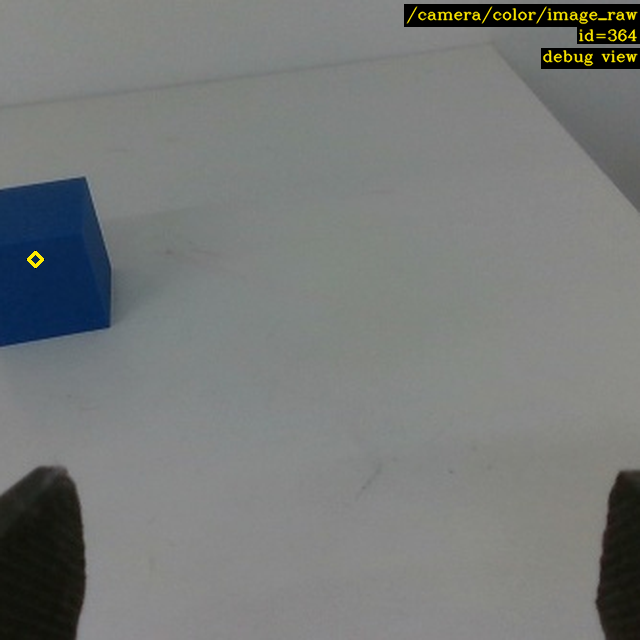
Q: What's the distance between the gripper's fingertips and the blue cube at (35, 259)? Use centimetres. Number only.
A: 27.1
